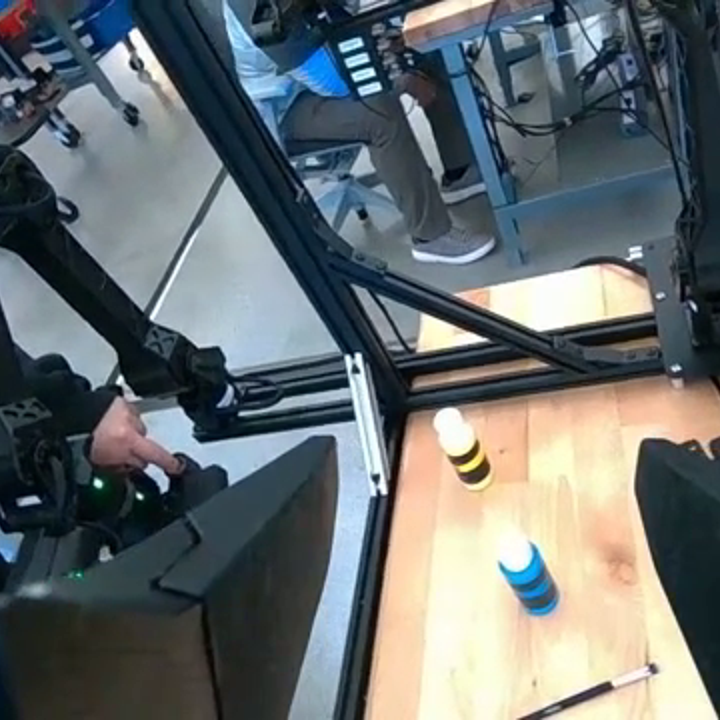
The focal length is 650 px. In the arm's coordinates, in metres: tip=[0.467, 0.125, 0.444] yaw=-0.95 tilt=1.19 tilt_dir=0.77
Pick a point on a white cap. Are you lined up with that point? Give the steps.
White cap: pixel (513, 543)
Spot straight below the gripper: below the picture
Error right in the picture ≈ -0.079 m
Error up in the picture ≈ 0.192 m
Picture right, in the arm's axes = (cos(yaw), sin(yaw)) = (cos(-0.95), sin(-0.95)) = (0.582, -0.813)
Picture up, in the arm's axes = (-sin(yaw), cos(yaw)) = (0.813, 0.582)
Move = error right × picture right + error up × picture up = -0.079 × (0.582, -0.813) + 0.192 × (0.813, 0.582) = (0.110, 0.176) m
Target = tip + move = (0.467, 0.125) + (0.110, 0.176) = (0.577, 0.301) m
Length of the move = √(0.110² + 0.176²) = 0.208 m
Lined up (within 0.02 m)? 0.208 ≥ 0.02, so no
